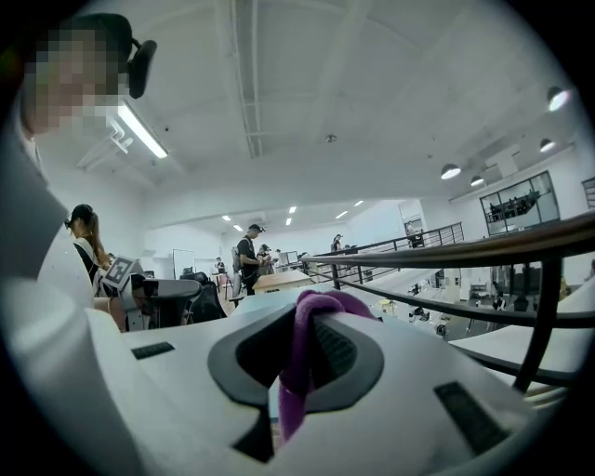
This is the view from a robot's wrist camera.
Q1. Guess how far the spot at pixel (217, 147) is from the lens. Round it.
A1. ~255 centimetres

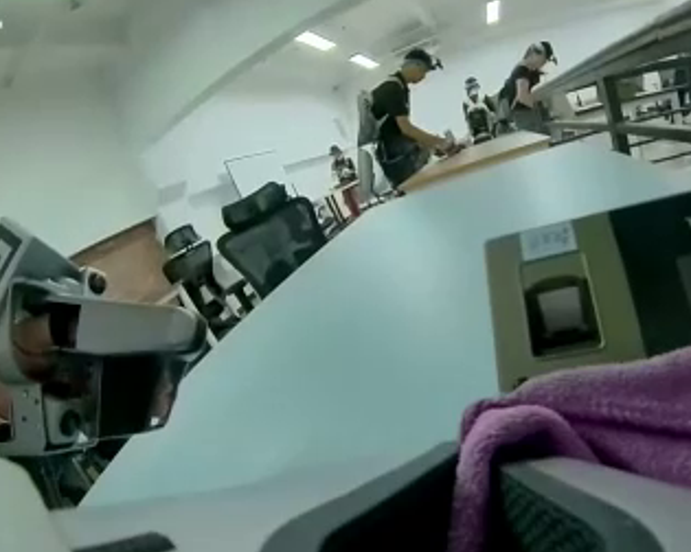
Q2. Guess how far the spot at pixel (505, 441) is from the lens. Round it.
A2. ~8 centimetres

